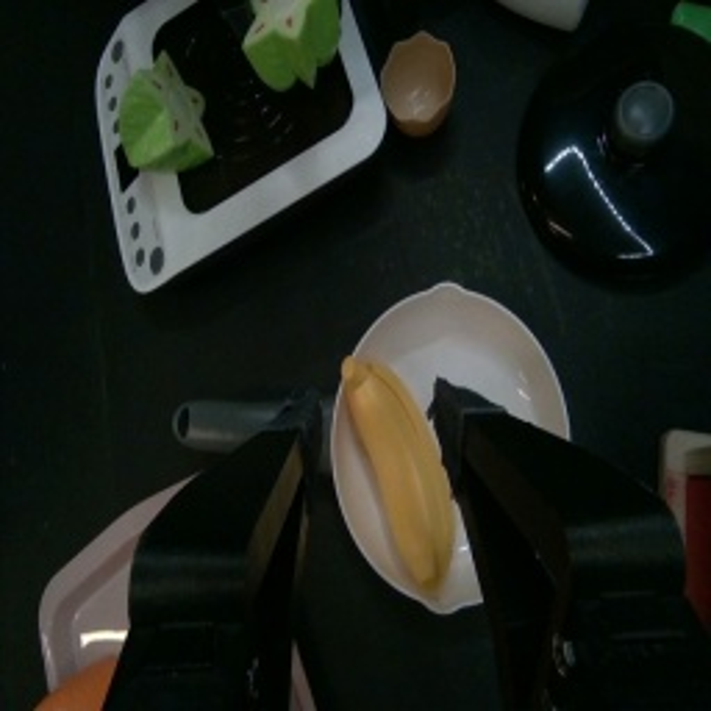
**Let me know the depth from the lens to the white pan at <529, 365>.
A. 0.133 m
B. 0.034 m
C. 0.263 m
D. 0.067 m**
C. 0.263 m

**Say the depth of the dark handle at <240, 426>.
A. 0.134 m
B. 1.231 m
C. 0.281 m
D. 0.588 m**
C. 0.281 m

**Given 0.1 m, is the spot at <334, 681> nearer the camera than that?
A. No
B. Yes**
A. No

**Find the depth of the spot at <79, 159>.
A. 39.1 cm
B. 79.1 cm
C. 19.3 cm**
A. 39.1 cm

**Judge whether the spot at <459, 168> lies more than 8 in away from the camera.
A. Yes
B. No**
A. Yes

